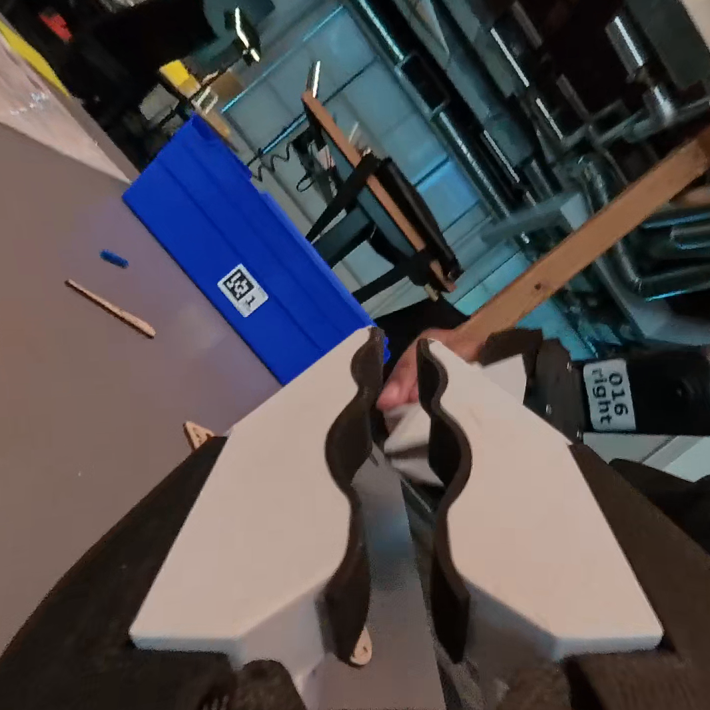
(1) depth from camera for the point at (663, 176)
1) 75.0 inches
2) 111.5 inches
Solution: 2) 111.5 inches
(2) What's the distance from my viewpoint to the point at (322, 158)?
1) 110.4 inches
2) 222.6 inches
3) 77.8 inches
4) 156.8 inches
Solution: 3) 77.8 inches
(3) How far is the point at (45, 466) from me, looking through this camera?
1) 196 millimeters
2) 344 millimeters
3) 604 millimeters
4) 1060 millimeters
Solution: 1) 196 millimeters
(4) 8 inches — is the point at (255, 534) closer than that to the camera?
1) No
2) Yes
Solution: 2) Yes
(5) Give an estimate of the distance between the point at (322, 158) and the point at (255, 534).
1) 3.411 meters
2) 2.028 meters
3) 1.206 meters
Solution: 2) 2.028 meters
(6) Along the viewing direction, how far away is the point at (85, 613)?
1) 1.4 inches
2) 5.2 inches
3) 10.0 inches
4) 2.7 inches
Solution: 4) 2.7 inches
